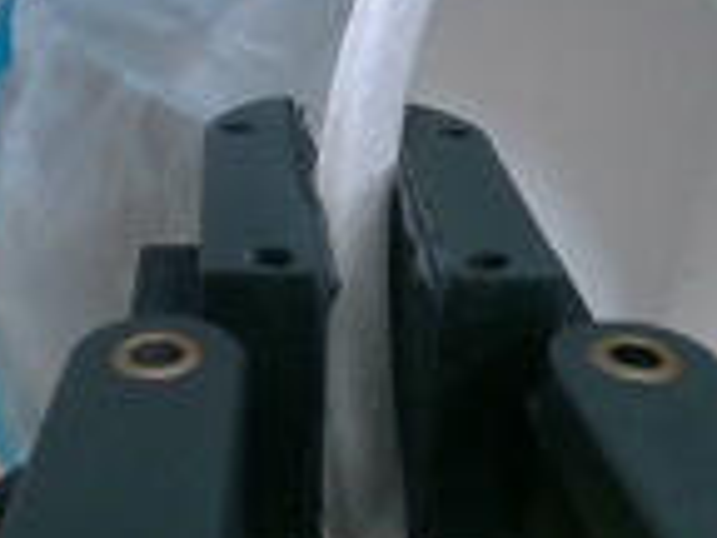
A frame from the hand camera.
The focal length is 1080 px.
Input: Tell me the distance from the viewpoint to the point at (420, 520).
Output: Around 3.6 in
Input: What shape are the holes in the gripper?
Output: Round
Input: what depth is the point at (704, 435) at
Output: Around 2.8 in
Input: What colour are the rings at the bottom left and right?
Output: The rings are a brassy gold colour.
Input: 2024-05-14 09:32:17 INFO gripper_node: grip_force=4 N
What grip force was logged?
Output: The logged grip force was 4 N.
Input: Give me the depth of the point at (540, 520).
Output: Around 3.3 in
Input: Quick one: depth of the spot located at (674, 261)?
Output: Around 8.6 in
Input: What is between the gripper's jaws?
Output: A long white strip is between the gripper's jaws.
